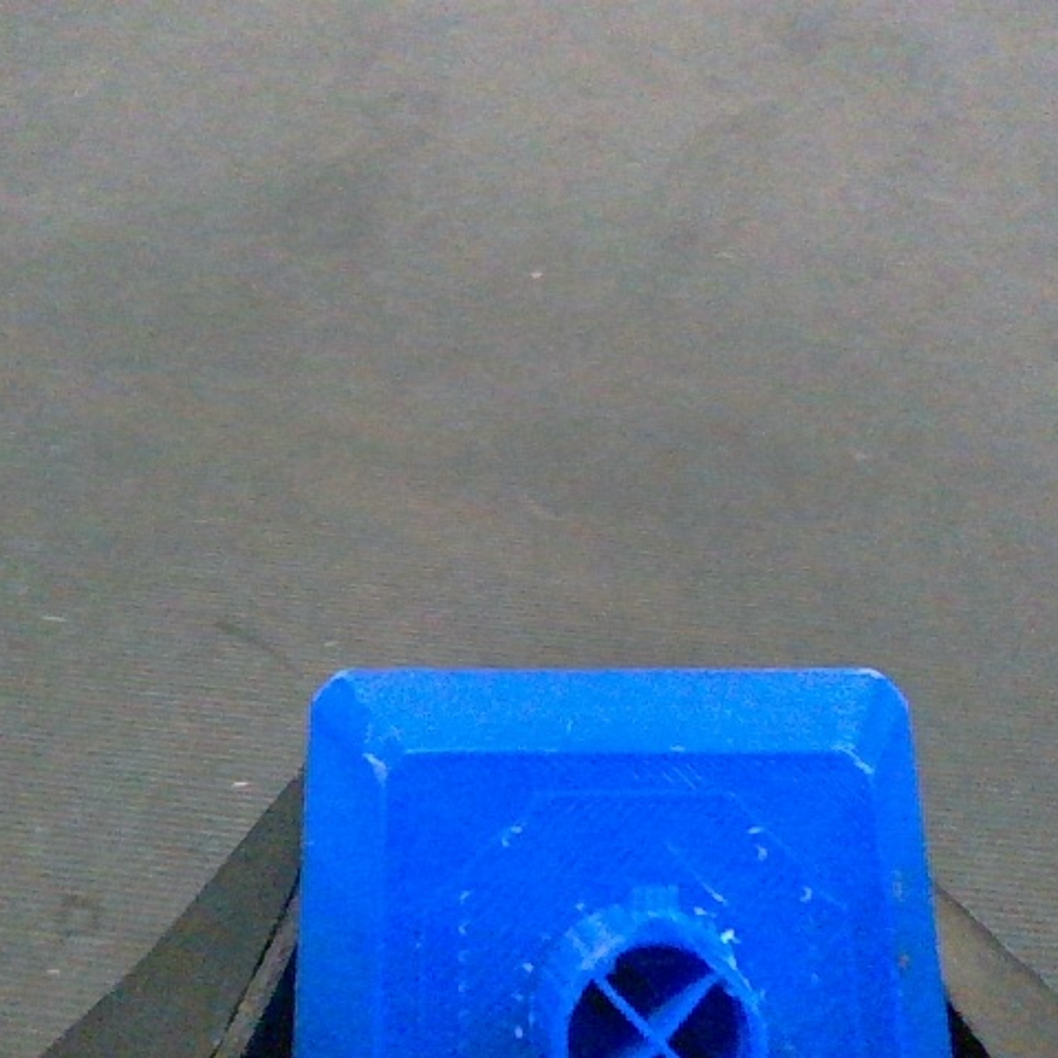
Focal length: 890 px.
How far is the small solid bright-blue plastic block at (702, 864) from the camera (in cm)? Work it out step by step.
Real size ≈ 4.7 cm
Edge pixels: (303, 864), (926, 864)
Size in the image = 926 − 303 = 623 px
Distance = focal length × real size / size in the image = 890 × 4.7 / 623 = 6.7 cm
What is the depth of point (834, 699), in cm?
7.0
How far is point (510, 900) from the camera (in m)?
0.061
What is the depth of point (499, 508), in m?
0.355
